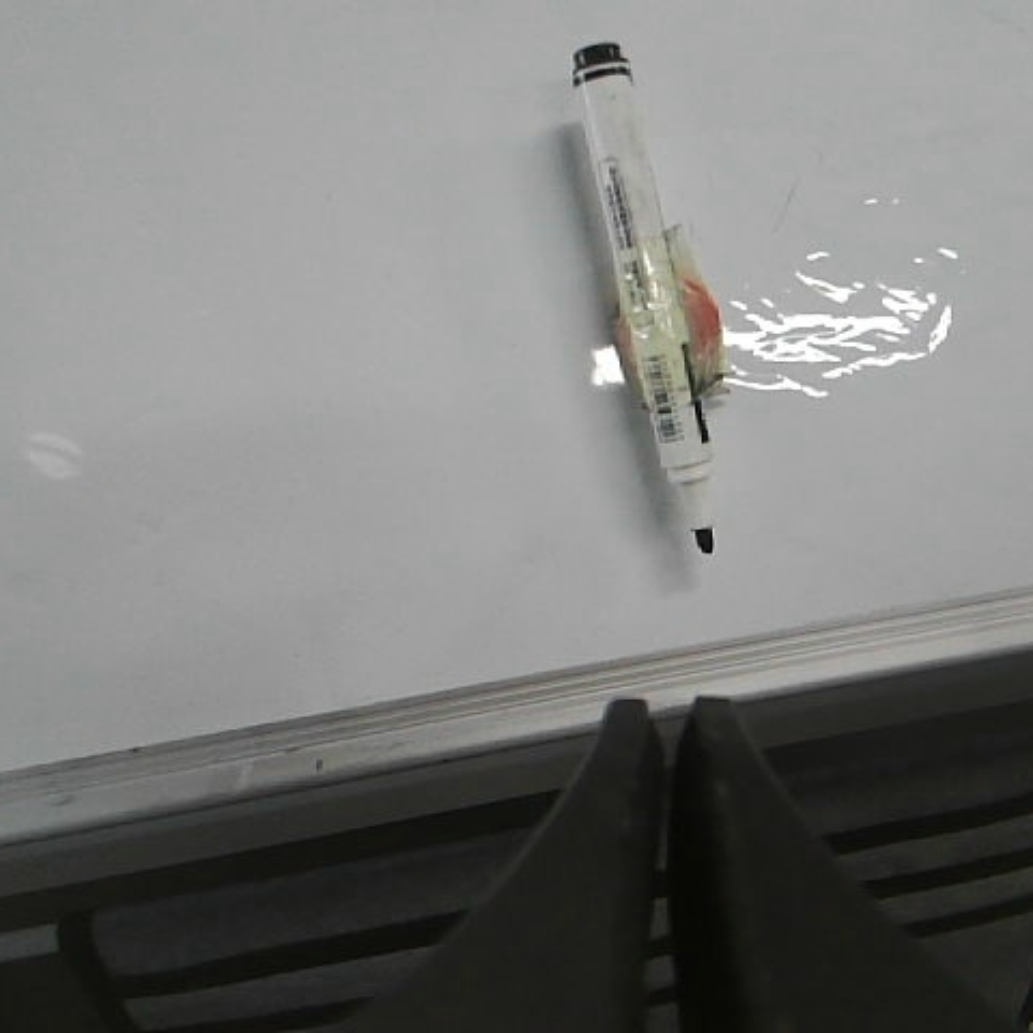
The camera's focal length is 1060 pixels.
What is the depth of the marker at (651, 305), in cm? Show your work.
Real span: about 13.8 cm
Edge pixels: (592, 45), (708, 552)
Apparent span = sqrt((708 - 592)^2 + (552 - 45)^2) = 520 px
Depth = focal length * real span / apparent span = 1060 * 13.8 / 520 = 28.1 cm
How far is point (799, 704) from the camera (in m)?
0.320
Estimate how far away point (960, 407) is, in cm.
31.8
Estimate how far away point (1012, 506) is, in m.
0.322
